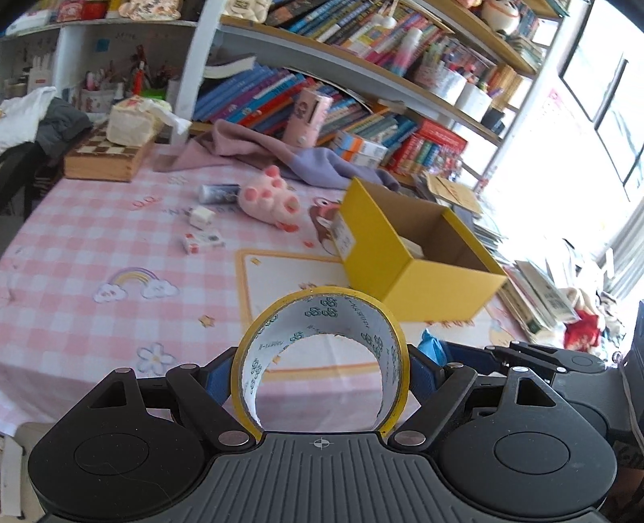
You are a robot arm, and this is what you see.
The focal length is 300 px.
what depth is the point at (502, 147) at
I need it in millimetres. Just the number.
813
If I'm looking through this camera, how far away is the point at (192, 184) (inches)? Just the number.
20.0
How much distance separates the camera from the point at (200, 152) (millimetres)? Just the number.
545
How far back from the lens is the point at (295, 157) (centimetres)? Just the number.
62.2
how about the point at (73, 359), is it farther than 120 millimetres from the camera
yes
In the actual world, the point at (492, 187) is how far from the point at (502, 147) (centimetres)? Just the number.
57.3
